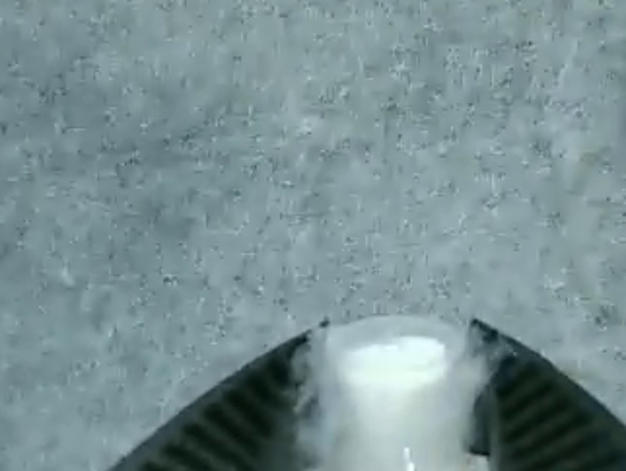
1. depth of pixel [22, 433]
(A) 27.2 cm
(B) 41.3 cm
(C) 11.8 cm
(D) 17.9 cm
A
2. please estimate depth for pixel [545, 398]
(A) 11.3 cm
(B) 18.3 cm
A
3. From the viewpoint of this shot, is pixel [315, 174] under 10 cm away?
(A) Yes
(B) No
B
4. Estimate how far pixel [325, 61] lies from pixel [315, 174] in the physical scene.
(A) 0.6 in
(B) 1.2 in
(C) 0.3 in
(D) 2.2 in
B
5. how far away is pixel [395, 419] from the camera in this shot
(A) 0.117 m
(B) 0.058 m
A
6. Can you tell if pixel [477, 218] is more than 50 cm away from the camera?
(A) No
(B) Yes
A
